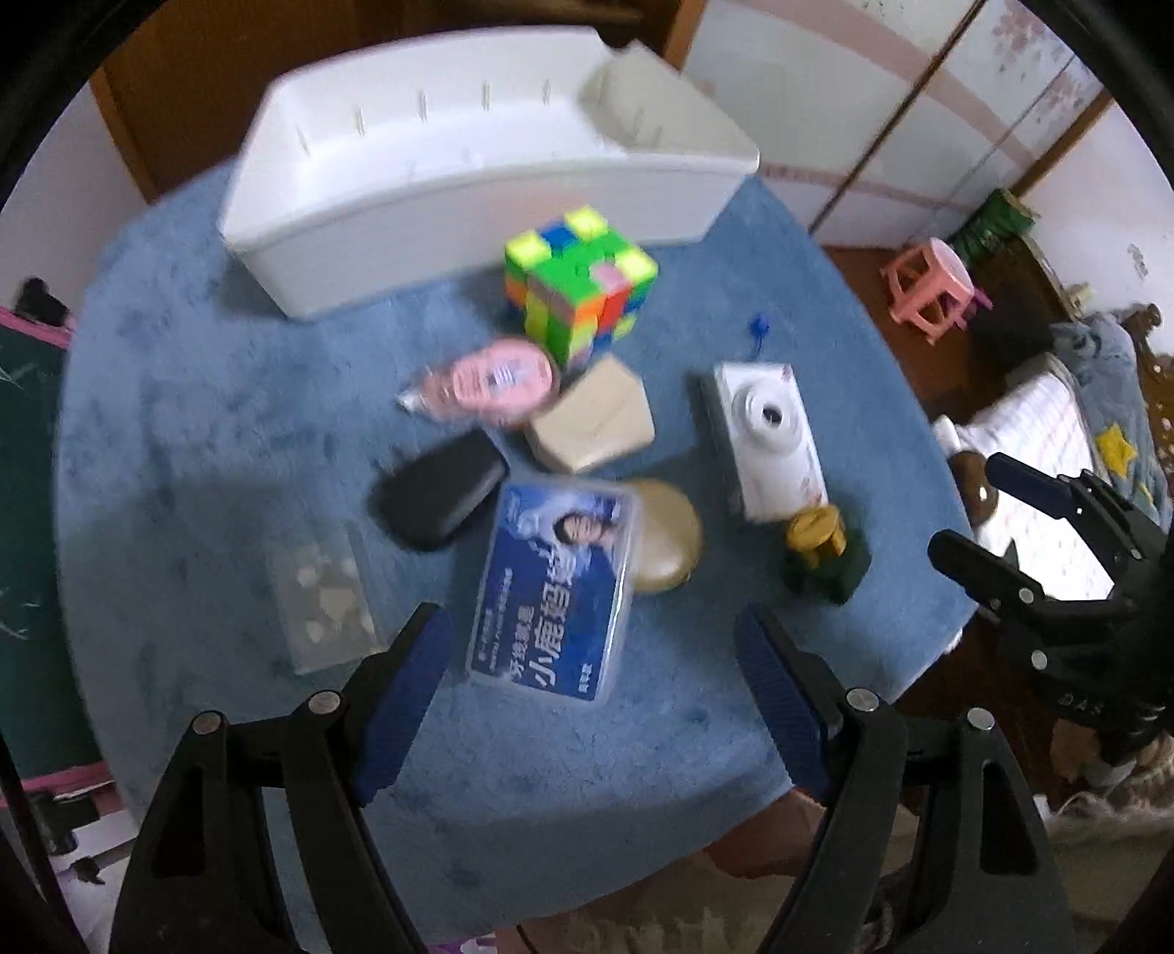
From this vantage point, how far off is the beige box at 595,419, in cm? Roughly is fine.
The beige box at 595,419 sits about 21 centimetres away.
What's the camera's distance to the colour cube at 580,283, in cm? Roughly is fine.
Close to 19 centimetres.
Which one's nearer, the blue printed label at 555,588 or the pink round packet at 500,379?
Pretty sure it's the blue printed label.
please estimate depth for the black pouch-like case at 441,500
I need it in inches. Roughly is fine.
The camera is 7 inches from the black pouch-like case at 441,500.
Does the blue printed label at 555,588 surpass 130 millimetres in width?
No.
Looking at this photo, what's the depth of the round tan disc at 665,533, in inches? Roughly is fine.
8 inches, roughly.
